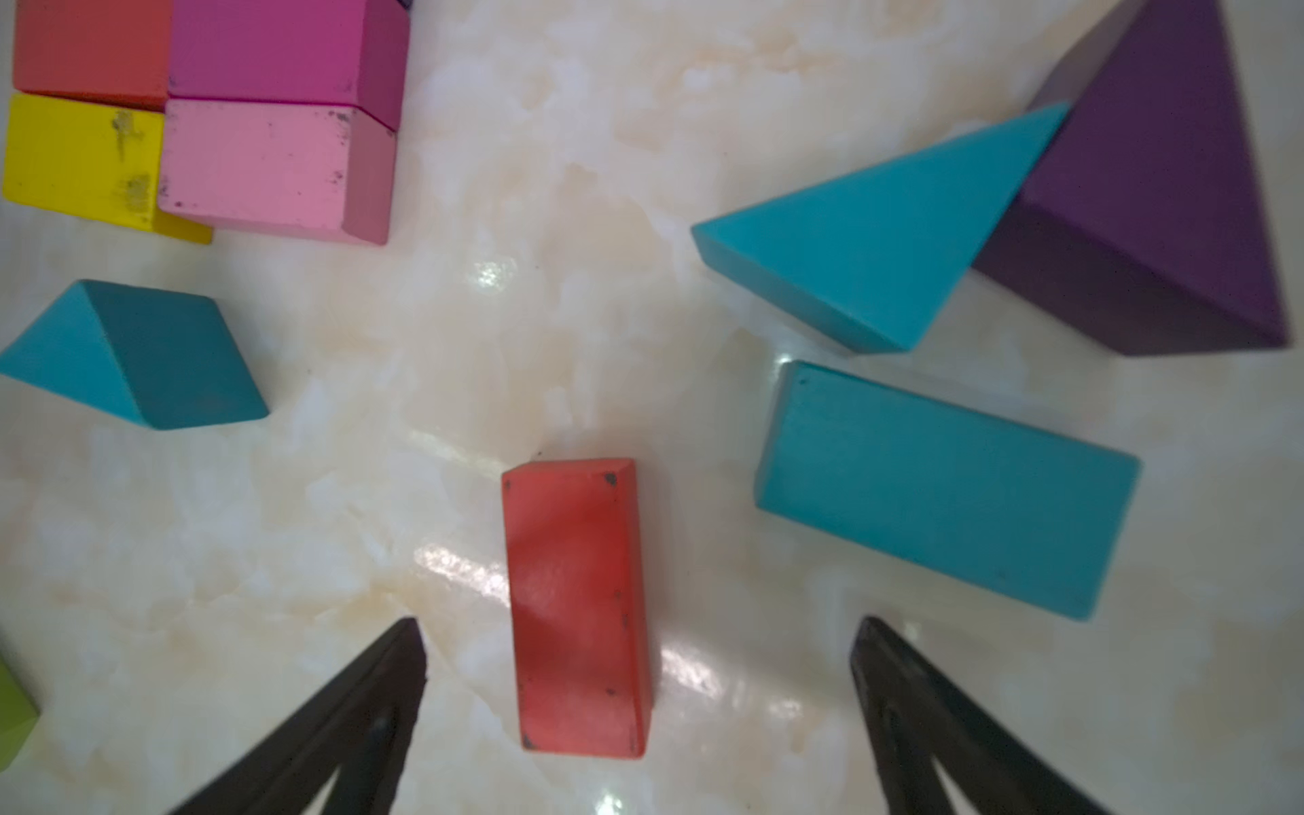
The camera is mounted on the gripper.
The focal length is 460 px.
the teal brick at pixel (998, 502) physical width (inches) = 1.1
the teal brick at pixel (998, 502) camera distance (inches) = 3.4
the yellow brick at pixel (111, 145) compared to the purple triangle at pixel (1129, 242), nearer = purple triangle
